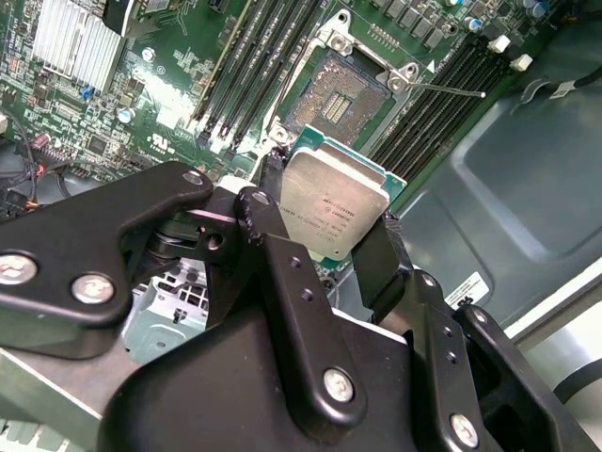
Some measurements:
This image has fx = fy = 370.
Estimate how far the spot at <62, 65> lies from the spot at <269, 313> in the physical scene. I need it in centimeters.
24.0

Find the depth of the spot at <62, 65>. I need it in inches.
9.1

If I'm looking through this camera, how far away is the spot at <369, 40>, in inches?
9.2

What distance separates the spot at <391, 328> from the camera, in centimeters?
11.1

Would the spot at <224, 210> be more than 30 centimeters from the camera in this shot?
no

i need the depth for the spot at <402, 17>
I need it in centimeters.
22.3

